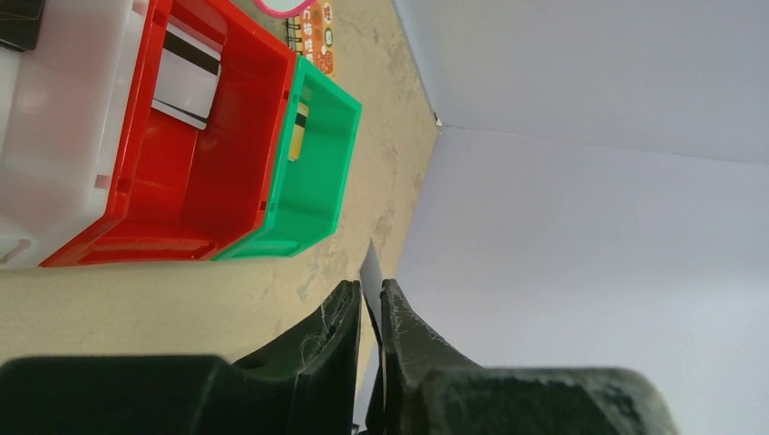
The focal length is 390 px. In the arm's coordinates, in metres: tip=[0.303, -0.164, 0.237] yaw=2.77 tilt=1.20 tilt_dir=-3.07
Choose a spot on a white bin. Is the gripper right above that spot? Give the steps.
White bin: pixel (63, 113)
Going straight down, the gripper lands at: (113, 222)
Error right in the image: about 0.008 m (measured in the arm's xy plane; from this camera angle, the point appears left of the landing spot)
Error up in the image: about 0.052 m
Image right, in the arm's axes = (cos(yaw), sin(yaw)) = (cos(2.77), sin(2.77)) = (-0.932, 0.363)
Image up, in the arm's axes = (-sin(yaw), cos(yaw)) = (-0.363, -0.932)
Move = error right * image right + error up * image up = 0.008 * (-0.932, 0.363) + 0.052 * (-0.363, -0.932) = (-0.026, -0.046) m
New position = tip + move = (0.303, -0.164) + (-0.026, -0.046) = (0.277, -0.210) m
Distance to move = sqrt((-0.026)^2 + (-0.046)^2) = 0.053 m
Lined up (within 0.02 m)? 0.053 >= 0.02, so no
